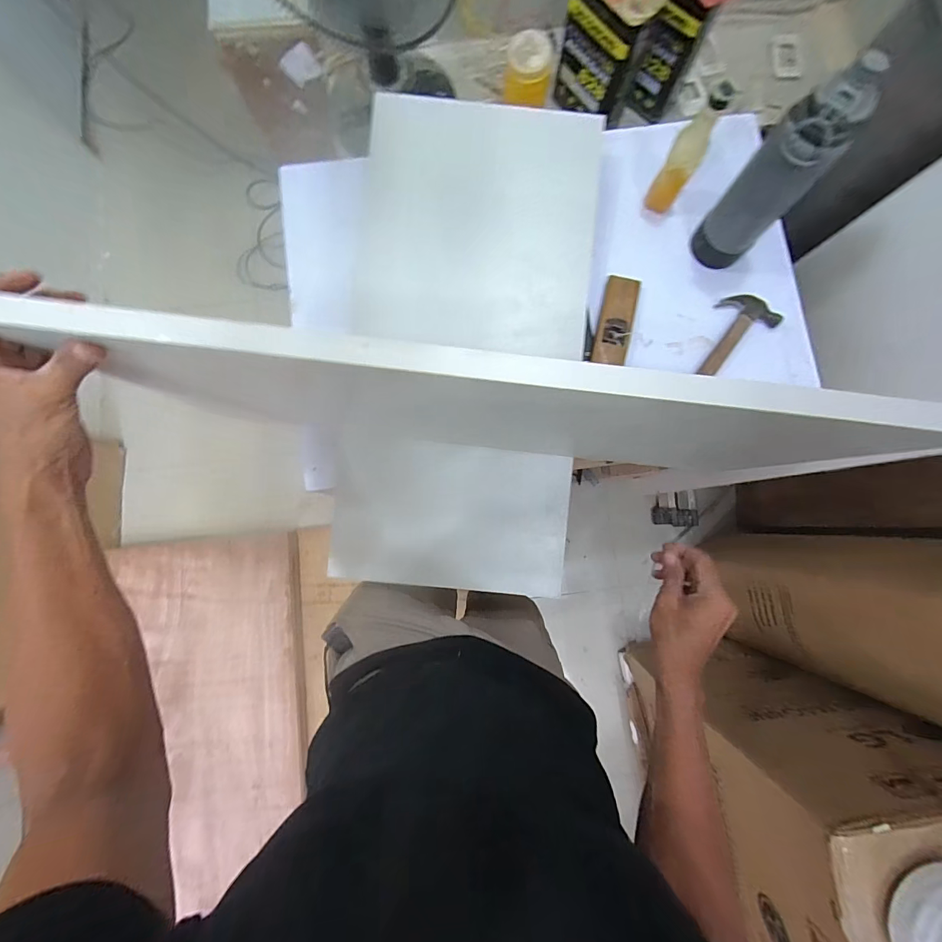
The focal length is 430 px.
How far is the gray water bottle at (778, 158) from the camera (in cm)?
60.8
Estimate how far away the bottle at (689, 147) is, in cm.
65.6
